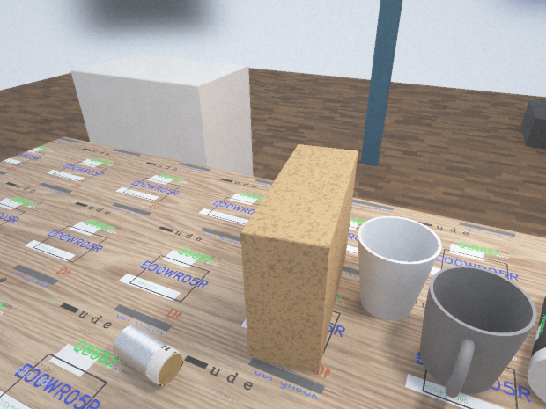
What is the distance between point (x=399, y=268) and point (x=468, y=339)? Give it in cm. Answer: About 8.6 centimetres
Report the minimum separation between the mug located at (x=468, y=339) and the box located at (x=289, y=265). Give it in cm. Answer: About 8.6 centimetres
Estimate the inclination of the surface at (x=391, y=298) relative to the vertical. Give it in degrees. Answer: About 8°
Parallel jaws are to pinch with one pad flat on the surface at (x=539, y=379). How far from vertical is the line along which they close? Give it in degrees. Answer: About 90°
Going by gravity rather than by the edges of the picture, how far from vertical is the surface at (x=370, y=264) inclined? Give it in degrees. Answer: About 8°
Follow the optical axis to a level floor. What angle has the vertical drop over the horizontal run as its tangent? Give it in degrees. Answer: About 31°
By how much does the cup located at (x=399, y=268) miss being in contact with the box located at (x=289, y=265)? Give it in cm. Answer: About 1.5 centimetres
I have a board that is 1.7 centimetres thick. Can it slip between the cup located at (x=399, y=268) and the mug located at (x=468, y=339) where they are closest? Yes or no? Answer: No
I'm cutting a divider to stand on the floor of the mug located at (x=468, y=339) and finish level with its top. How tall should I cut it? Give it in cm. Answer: About 8.4 centimetres
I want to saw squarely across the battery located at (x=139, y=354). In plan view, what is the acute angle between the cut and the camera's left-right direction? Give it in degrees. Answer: About 56°
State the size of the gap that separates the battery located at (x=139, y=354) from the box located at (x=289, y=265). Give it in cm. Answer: About 6.2 centimetres
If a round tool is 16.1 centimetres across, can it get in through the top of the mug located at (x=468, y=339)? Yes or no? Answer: No
